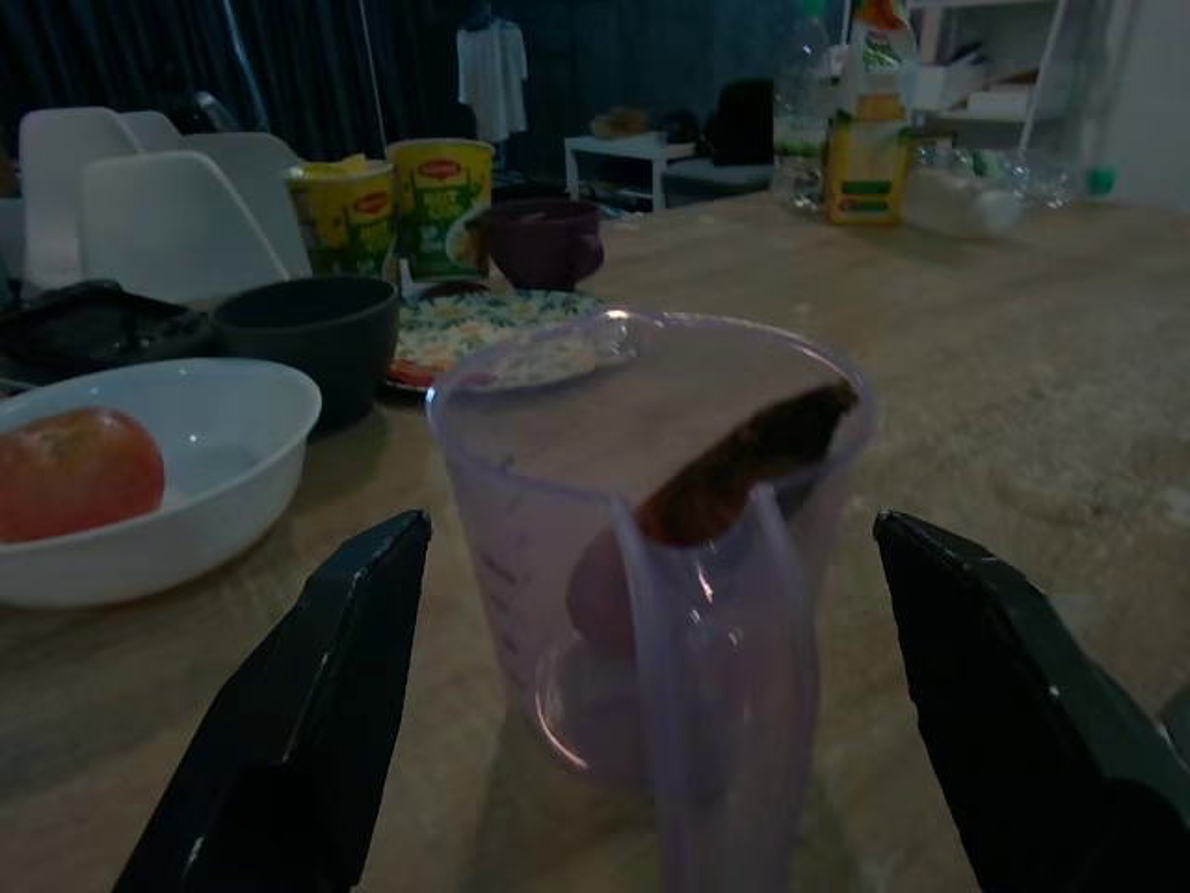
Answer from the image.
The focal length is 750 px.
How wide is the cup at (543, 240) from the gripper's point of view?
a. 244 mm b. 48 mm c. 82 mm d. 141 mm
c
